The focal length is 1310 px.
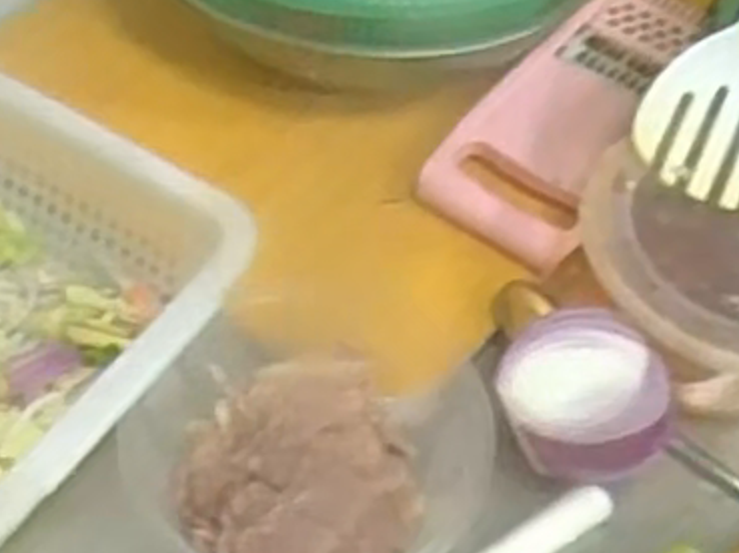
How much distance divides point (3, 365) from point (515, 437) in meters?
0.267

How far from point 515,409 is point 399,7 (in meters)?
0.279

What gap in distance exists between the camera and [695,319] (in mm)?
664

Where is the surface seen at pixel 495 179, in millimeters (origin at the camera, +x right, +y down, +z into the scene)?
(76, -59, 790)

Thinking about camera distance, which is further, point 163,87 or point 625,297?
point 163,87

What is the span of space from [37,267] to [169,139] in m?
0.125

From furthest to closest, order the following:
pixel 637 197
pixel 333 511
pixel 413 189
pixel 413 189 → pixel 637 197 → pixel 333 511

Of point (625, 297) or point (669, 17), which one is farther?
point (669, 17)

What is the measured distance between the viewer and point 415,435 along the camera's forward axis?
0.669 m

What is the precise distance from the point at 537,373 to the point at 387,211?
16.0cm

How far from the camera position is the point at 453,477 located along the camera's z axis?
62.3cm

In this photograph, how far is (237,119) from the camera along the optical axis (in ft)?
2.692

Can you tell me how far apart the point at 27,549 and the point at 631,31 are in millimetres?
506

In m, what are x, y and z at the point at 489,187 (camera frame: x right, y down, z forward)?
(0.072, -0.054, 0.789)

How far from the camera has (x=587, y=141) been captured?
80.9cm

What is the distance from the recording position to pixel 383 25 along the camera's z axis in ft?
2.630

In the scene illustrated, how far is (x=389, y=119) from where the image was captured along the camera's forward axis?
32.41 inches

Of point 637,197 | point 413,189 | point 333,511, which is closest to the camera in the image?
point 333,511

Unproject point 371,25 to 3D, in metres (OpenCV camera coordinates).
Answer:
(0.001, -0.155, 0.800)

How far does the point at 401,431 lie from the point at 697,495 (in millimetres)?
157

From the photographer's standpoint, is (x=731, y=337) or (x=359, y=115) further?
(x=359, y=115)

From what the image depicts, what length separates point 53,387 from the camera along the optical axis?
2.190ft

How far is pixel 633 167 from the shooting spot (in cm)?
71.4
